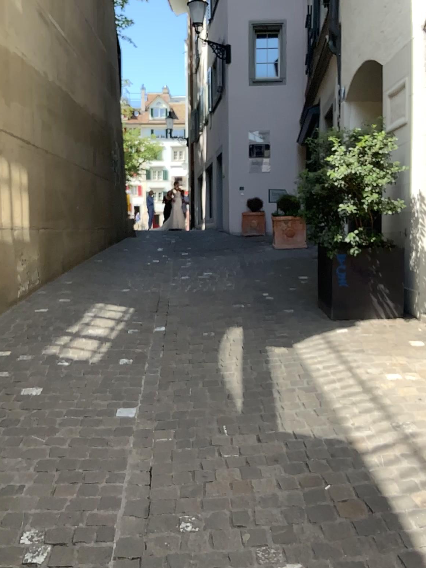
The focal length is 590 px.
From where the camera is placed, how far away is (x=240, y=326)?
4956 millimetres

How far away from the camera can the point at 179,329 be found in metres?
4.95

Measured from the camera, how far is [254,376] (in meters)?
3.74

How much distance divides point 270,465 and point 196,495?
387 mm

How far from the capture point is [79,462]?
2.72m

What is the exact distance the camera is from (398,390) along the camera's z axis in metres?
3.36

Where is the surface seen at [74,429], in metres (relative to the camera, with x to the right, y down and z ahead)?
(-0.70, 0.73, 3.05)

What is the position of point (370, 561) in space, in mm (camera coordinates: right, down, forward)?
(529, 932, 2013)

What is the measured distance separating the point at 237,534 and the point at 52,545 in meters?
0.66

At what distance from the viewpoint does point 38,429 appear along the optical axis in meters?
3.04

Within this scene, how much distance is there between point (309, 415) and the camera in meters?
3.12

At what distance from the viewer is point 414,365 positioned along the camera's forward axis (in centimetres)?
371

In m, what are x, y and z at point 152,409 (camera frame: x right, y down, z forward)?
(-0.34, 0.69, 3.32)

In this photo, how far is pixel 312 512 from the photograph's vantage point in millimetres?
2309
